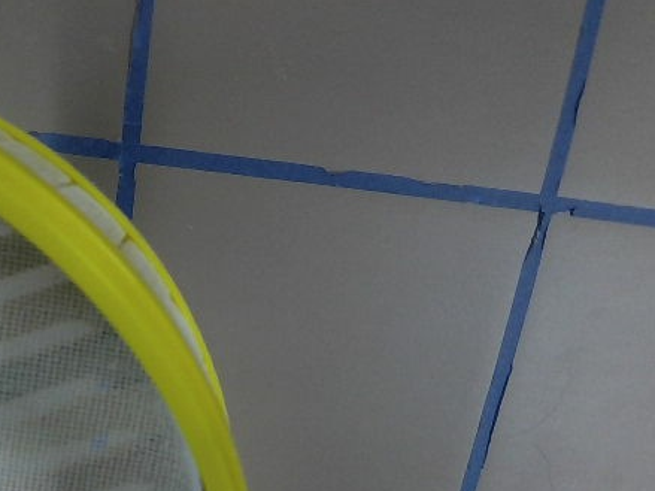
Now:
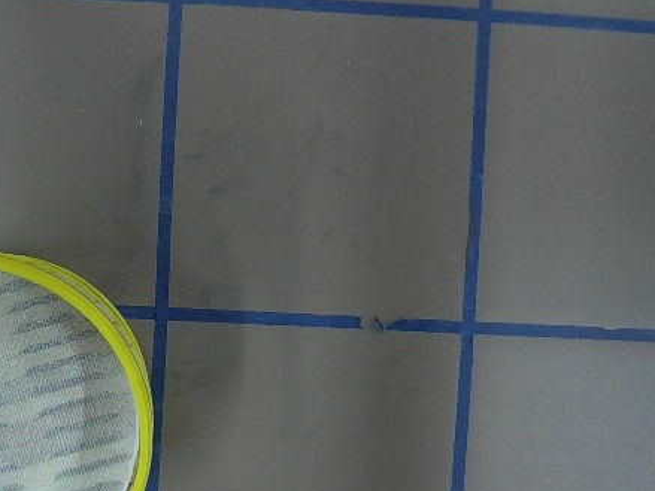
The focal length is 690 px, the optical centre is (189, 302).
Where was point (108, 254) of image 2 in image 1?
out of view
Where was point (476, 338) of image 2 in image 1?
[139, 167]
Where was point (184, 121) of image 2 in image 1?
out of view
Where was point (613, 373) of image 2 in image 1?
[330, 233]
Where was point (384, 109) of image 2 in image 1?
out of view
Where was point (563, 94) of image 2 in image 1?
out of view
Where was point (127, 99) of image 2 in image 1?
out of view
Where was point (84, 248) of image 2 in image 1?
out of view
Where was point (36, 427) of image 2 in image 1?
out of view
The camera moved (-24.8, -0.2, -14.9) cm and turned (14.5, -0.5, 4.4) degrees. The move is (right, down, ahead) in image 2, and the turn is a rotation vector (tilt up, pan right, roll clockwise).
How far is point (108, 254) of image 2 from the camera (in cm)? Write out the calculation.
Match in image 1: out of view, so can't triangulate
Estimated depth ~ 52.3 cm
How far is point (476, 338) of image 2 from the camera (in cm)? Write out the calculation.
Match in image 1: (139, 167)
Lens distortion: small
Corrected for the turn = (139, 167) rotated by (-14.5, 0.5, -4.4) degrees = (142, 347)
Disparity in x = 142 - 476 = -334 px
Pixels from centre = 142 - 189 = -47 px
Depth = (focal length * move right - pixels from centre * move ahead) / disparity = (690 * (-24.8) - (-47) * (-14.9)) / (-334) = (-17112 - 700.3) / (-334) = -17812.3 / (-334) = 53.3 cm
